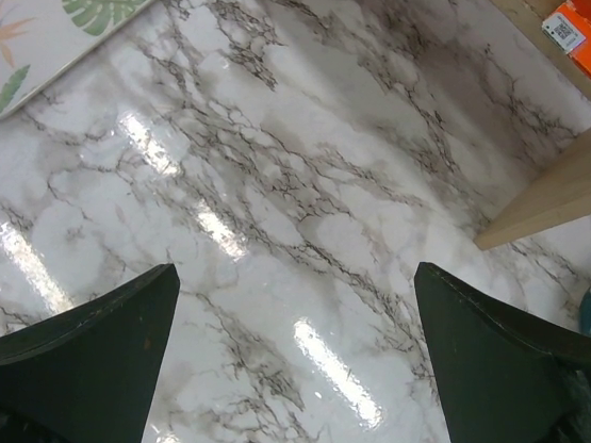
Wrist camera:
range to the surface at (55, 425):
81mm
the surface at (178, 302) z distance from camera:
372mm
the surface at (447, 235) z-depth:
415mm
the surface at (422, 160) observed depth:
433mm
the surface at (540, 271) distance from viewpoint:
416mm
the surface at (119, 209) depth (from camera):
387mm
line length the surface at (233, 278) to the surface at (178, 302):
52mm
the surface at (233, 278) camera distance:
383mm
